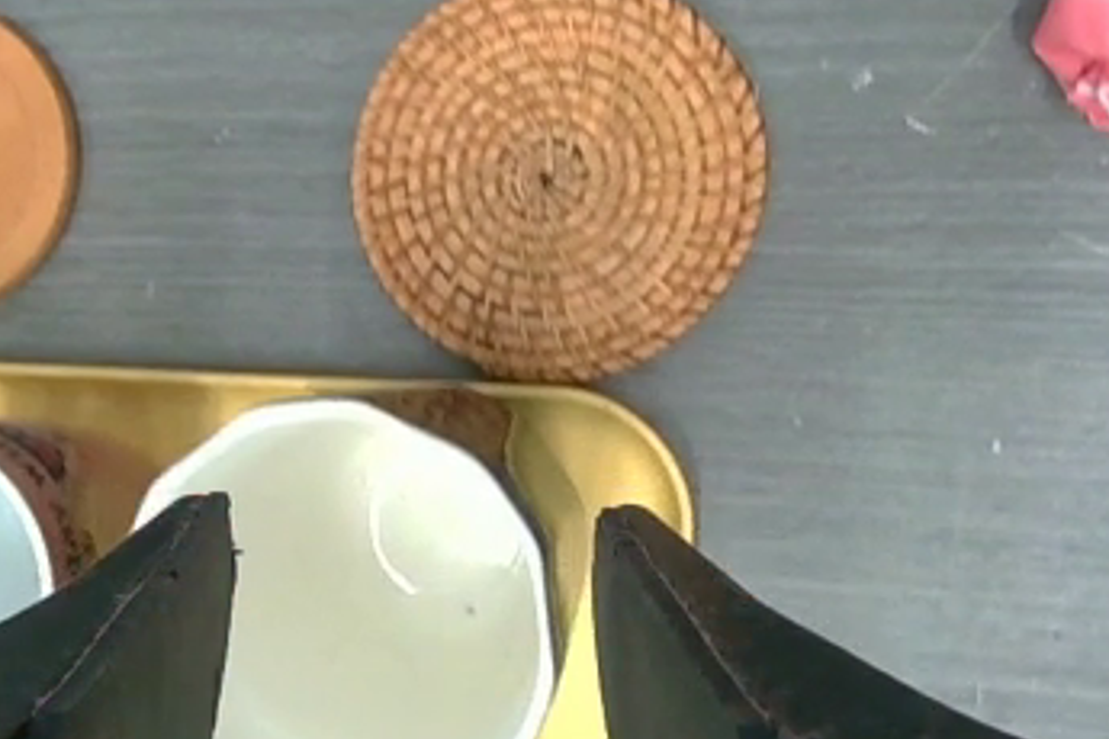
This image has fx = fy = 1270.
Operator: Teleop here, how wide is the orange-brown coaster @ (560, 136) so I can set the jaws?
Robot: The estimated width of the orange-brown coaster @ (560, 136) is 10.5cm.
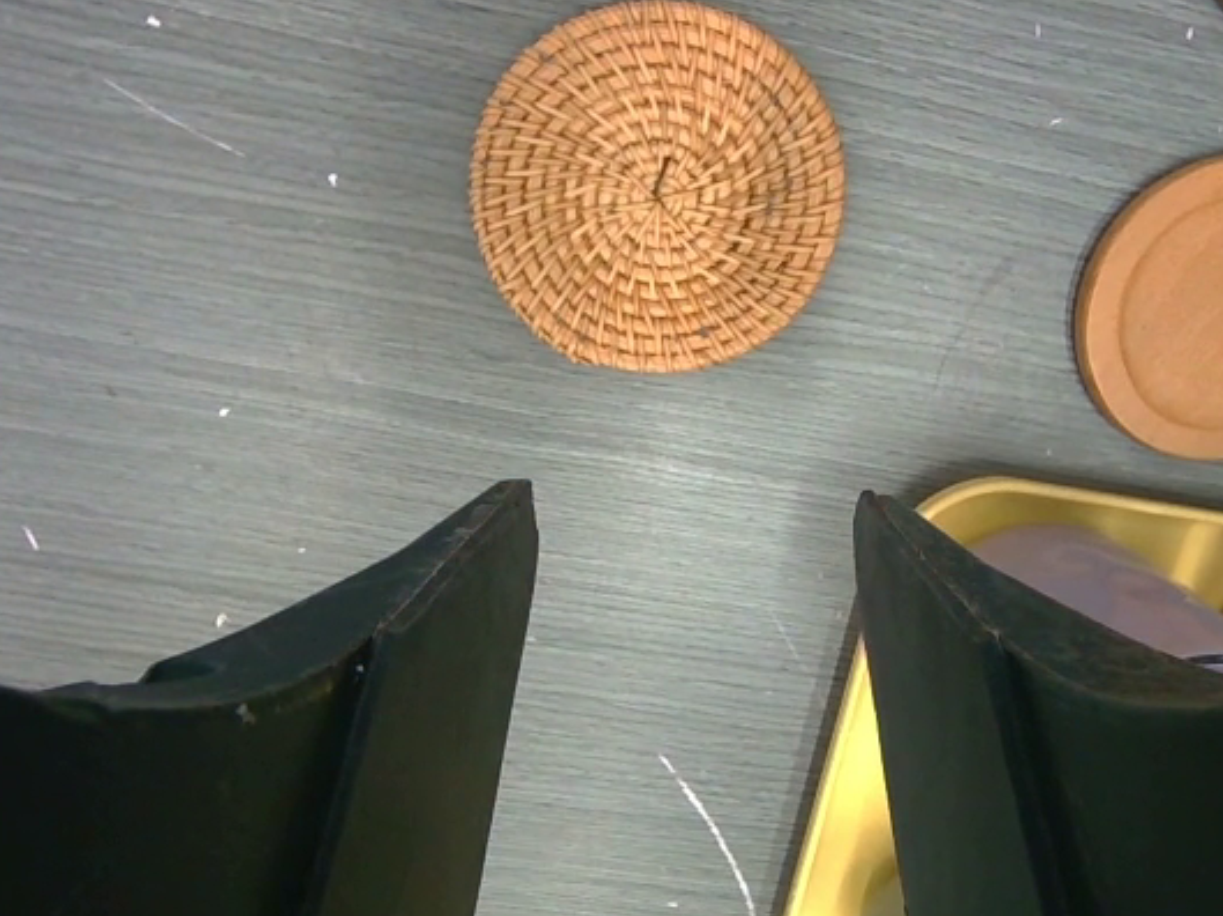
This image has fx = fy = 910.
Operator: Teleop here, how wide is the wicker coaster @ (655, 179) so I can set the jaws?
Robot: The estimated width of the wicker coaster @ (655, 179) is 9.7cm.
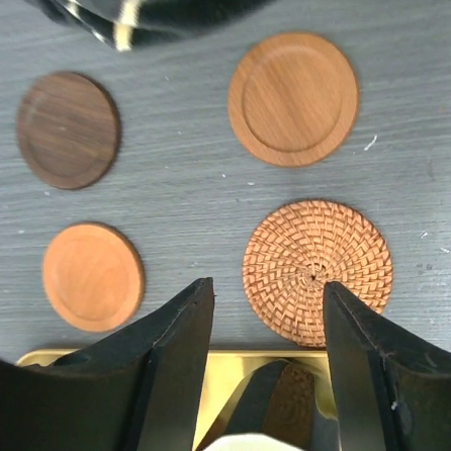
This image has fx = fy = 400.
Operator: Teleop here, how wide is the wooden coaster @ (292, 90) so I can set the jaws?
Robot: The estimated width of the wooden coaster @ (292, 90) is 8.8cm.
